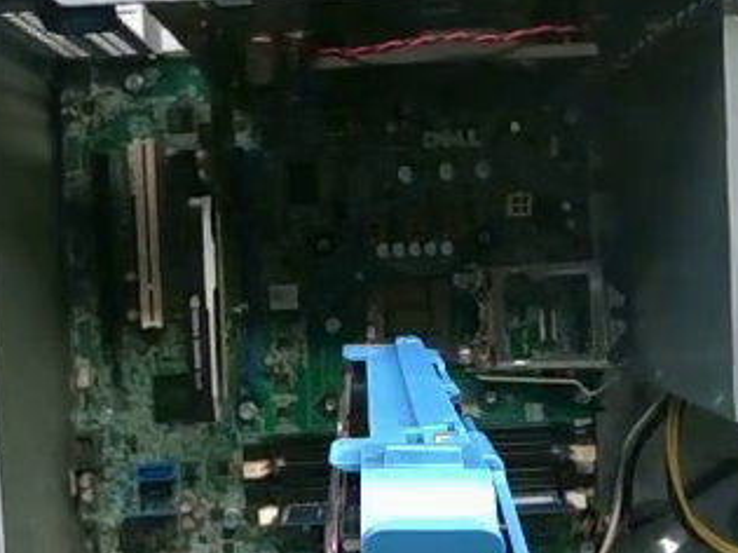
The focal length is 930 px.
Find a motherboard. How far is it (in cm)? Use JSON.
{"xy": [275, 228], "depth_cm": 43.3}
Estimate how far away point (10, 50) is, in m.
0.37
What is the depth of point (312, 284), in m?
0.43
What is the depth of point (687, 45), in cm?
32.2
